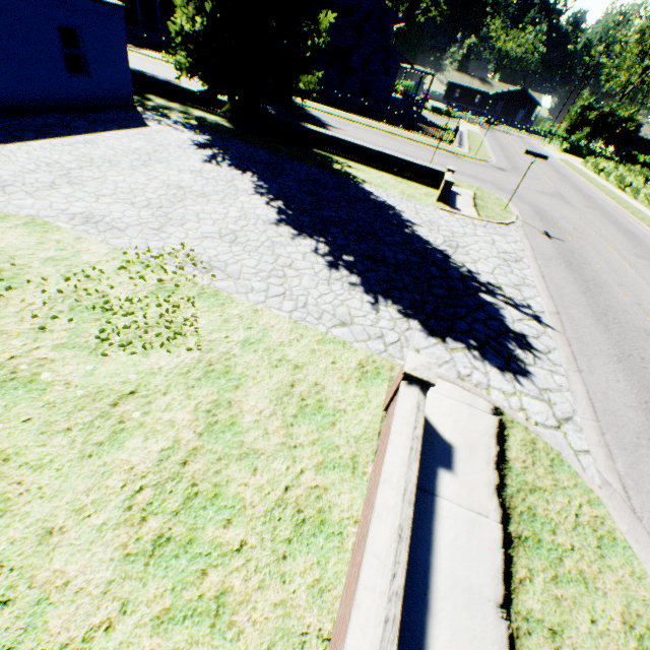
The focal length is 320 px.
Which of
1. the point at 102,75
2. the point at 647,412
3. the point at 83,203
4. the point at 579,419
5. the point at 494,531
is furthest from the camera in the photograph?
the point at 102,75

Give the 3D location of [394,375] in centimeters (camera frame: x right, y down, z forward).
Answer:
(119, 86, 557)

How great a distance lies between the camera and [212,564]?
3143 millimetres

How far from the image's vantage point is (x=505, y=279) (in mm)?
9422

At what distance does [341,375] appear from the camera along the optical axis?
5.35 meters

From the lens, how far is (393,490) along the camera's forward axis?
3219mm

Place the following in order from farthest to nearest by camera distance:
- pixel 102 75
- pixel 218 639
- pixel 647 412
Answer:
pixel 102 75, pixel 647 412, pixel 218 639

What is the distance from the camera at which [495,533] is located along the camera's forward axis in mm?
3852

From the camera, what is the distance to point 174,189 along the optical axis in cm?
931

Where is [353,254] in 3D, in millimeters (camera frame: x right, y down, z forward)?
(777, -1894, 8719)

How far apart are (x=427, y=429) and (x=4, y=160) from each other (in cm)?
1186

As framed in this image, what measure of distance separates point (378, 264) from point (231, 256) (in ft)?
12.3

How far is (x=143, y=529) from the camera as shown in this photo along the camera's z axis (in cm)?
323

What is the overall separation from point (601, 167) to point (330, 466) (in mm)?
46715

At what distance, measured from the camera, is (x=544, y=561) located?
3740mm

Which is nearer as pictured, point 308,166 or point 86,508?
point 86,508

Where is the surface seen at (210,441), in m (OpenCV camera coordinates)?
(-1.42, 1.45, 4.04)

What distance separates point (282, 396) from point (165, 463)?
1695mm

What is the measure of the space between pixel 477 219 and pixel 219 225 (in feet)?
34.2

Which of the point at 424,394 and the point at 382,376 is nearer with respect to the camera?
the point at 424,394

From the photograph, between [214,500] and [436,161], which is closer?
[214,500]

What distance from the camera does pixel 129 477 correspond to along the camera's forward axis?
354cm

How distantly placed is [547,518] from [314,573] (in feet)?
10.1
